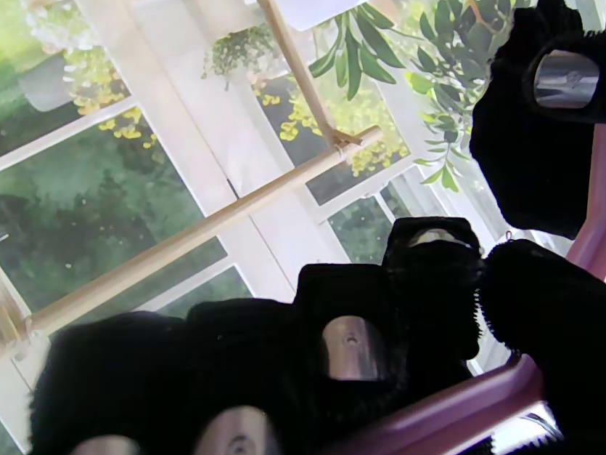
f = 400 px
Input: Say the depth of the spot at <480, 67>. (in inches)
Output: 24.3 inches
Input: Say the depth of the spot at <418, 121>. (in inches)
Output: 23.6 inches
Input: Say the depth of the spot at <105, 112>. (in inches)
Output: 19.1 inches
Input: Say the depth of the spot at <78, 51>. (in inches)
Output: 18.8 inches
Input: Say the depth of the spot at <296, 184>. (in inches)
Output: 13.4 inches
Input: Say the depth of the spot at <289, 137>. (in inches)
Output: 21.2 inches
